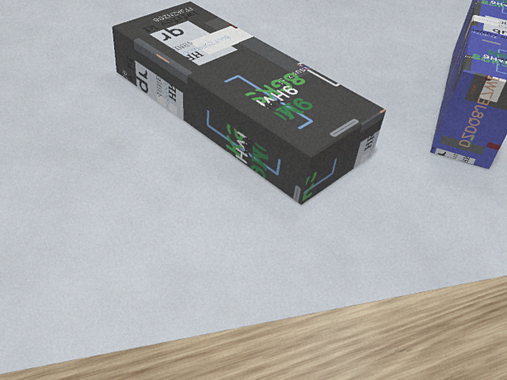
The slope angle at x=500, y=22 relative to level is 0 degrees.
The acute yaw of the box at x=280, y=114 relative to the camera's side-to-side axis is 45 degrees.
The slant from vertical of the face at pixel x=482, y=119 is 0 degrees.
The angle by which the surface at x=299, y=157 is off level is 90 degrees.
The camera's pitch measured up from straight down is 47 degrees.
